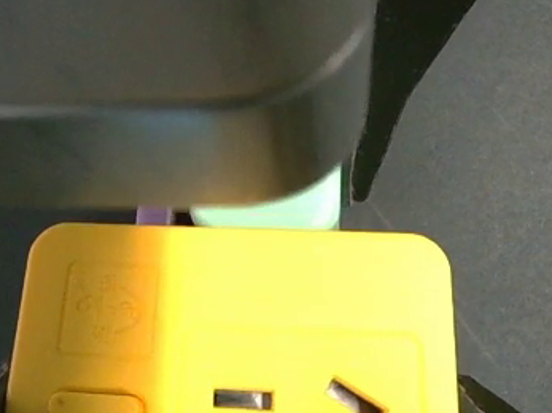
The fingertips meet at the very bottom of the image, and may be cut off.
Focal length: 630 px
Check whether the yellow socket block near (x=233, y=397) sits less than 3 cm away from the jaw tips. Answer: yes
